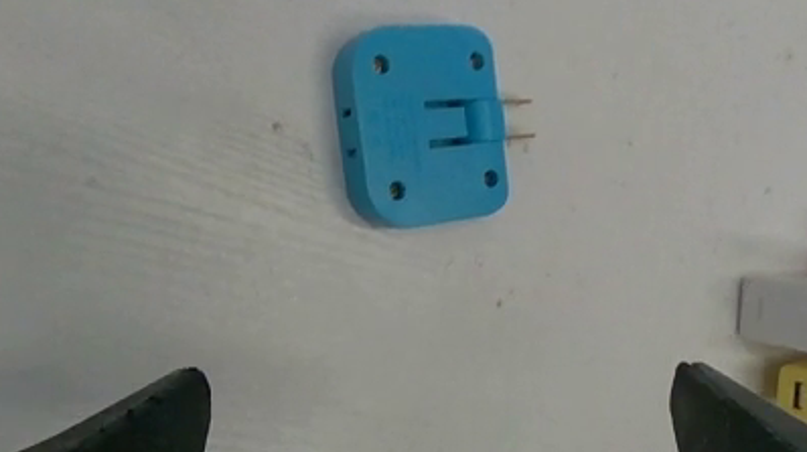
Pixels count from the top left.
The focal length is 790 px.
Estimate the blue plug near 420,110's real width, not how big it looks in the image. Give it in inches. 2.2
